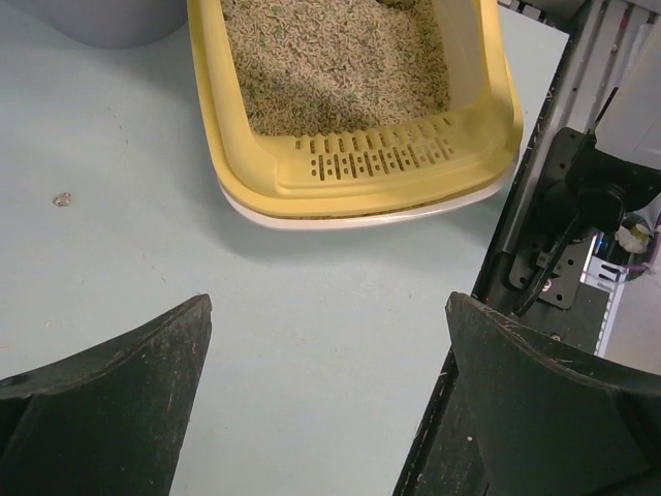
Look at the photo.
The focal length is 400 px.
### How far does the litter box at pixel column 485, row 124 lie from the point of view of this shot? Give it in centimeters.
Estimated at 33.9 centimeters.

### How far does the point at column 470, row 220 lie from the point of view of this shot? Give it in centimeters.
Estimated at 42.3 centimeters.

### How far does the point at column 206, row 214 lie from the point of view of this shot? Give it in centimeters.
Estimated at 40.8 centimeters.

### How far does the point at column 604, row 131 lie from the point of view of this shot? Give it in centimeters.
Estimated at 28.7 centimeters.

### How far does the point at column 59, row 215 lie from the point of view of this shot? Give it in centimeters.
Estimated at 40.0 centimeters.

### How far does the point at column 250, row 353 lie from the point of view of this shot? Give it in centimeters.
Estimated at 38.0 centimeters.

